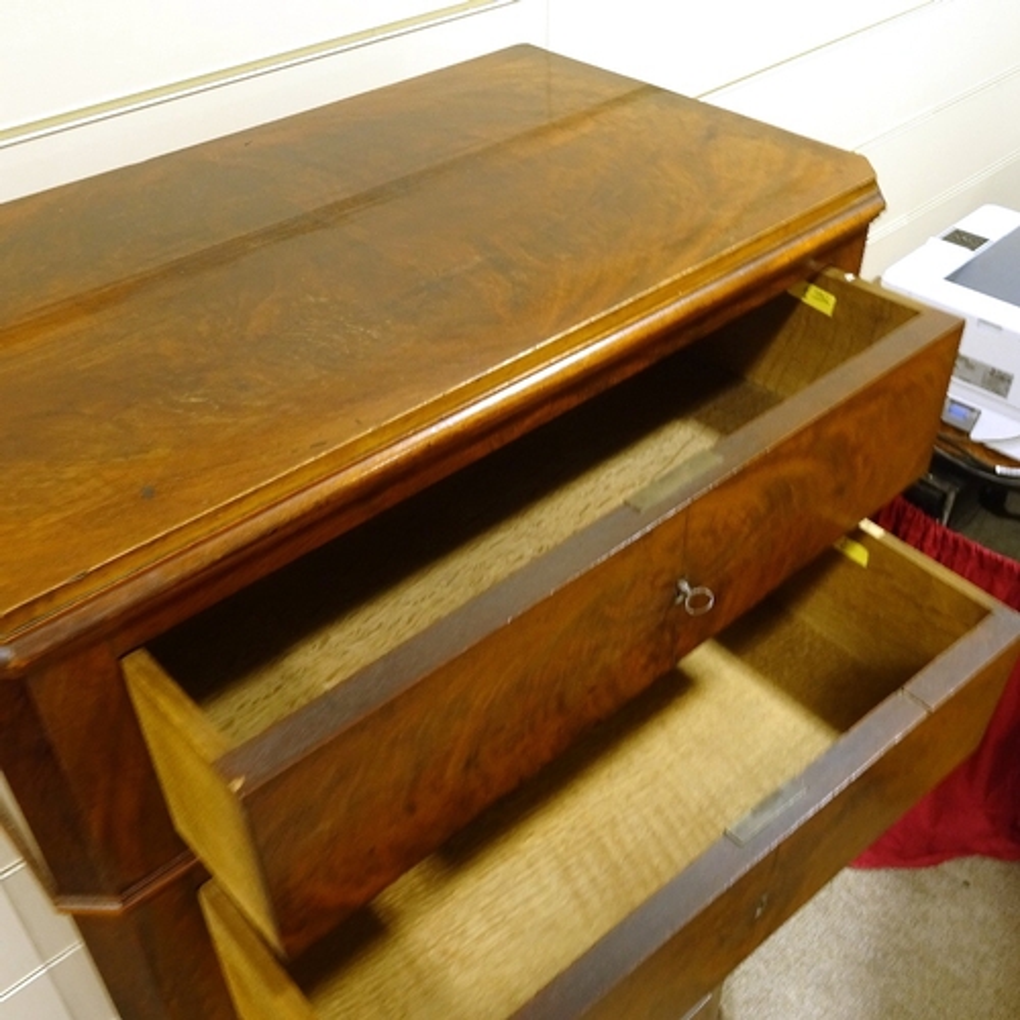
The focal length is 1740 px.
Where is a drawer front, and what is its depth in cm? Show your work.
Position in the image: (547, 637)
Opposite edges: (217, 870), (951, 355)
Size in the image = √((951 - 217)² + (870 - 355)²) = 897 px
True size ≈ 65.0 cm
Distance from the camera = focal length · true size / size in the image = 1740 · 65.0 / 897 = 126.1 cm
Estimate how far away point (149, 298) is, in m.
1.348
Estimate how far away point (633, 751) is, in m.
1.683
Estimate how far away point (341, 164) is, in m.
1.532
